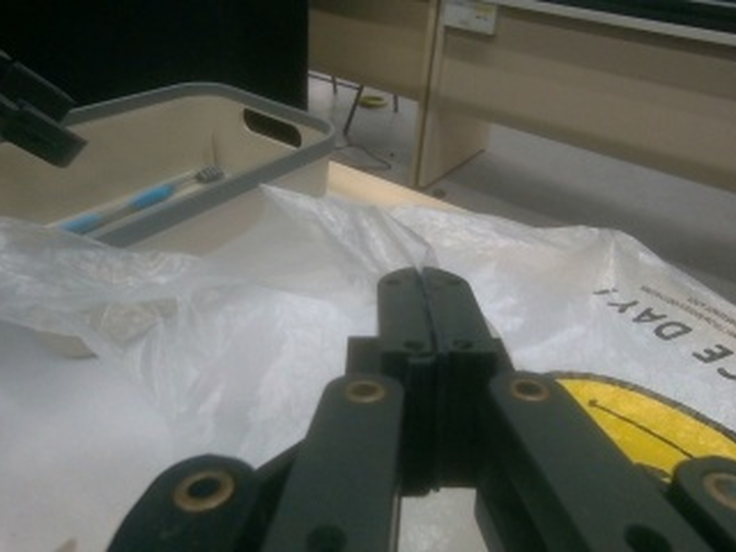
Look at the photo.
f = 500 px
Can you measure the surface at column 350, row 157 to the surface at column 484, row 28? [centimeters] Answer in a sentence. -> A straight line from the surface at column 350, row 157 to the surface at column 484, row 28 would be 86.6 centimeters long.
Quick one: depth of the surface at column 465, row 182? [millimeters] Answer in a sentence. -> The range from the camera to the surface at column 465, row 182 is 2012 millimeters.
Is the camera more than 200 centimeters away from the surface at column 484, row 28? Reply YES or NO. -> NO
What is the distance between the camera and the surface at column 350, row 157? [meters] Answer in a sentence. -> From where the picture was taken, the surface at column 350, row 157 is about 2.203 meters away.
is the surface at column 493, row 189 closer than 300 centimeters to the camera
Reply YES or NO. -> YES
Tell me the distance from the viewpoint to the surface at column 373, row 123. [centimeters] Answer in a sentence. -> The distance from the camera to the surface at column 373, row 123 is 253.6 centimeters.
